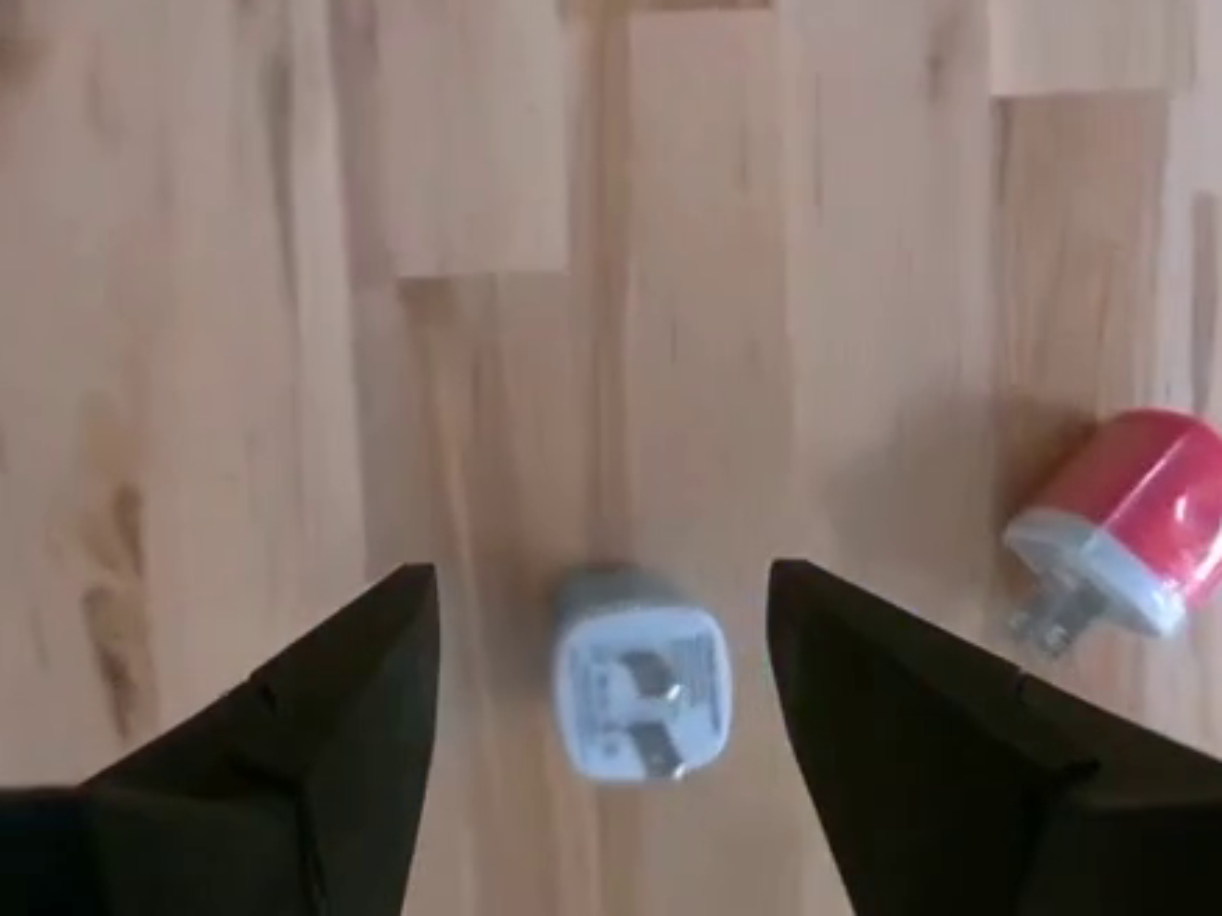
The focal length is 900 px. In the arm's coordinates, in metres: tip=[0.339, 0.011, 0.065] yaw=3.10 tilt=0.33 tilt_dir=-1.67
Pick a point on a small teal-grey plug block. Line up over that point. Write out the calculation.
Small teal-grey plug block: at (641, 669)
Where the gripper would land: (585, 522)
Offset right in the image ≈ 0.007 m
Offset up in the image ≈ -0.021 m
Image right, in the arm's axes = (cos(yaw), sin(yaw)) = (cos(3.10), sin(3.10)) = (-0.999, 0.042)
Image up, in the arm's axes = (-sin(yaw), cos(yaw)) = (-0.042, -0.999)
Move = offset right × image right + offset up × image up = 0.007 × (-0.999, 0.042) + (-0.021) × (-0.042, -0.999) = (-0.006, 0.021) m
Target = tip + move = (0.339, 0.011) + (-0.006, 0.021) = (0.333, 0.032) m
Distance to move = √((-0.006)² + 0.021²) = 0.022 m
Lined up already (within 0.02 m)? 0.022 ≥ 0.02, so no
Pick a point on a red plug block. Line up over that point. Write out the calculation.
Red plug block: at (1137, 519)
Where the gripper would land: (585, 522)
Offset right in the image ≈ 0.098 m
Offset up in the image ≈ 0.004 m
Image right, in the arm's axes = (cos(yaw), sin(yaw)) = (cos(3.10), sin(3.10)) = (-0.999, 0.042)
Image up, in the arm's axes = (-sin(yaw), cos(yaw)) = (-0.042, -0.999)
Move = offset right × image right + offset up × image up = 0.098 × (-0.999, 0.042) + 0.004 × (-0.042, -0.999) = (-0.098, 0.000) m
Target = tip + move = (0.339, 0.011) + (-0.098, 0.000) = (0.241, 0.011) m
Distance to move = √((-0.098)² + 0.000²) = 0.098 m
Lined up already (within 0.02 m)? 0.098 ≥ 0.02, so no
